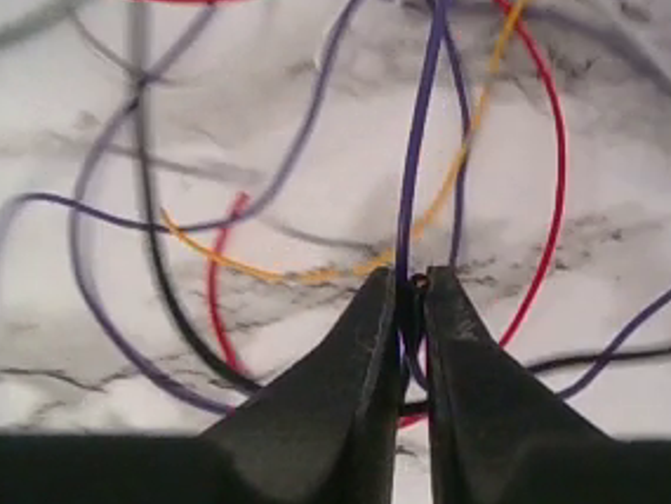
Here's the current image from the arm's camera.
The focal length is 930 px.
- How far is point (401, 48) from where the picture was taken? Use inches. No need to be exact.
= 9
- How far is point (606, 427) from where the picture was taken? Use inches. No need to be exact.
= 9
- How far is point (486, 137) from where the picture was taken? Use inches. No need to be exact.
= 9
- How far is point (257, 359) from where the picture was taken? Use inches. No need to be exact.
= 10
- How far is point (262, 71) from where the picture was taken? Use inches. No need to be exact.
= 10
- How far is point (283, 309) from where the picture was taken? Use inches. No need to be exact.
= 10
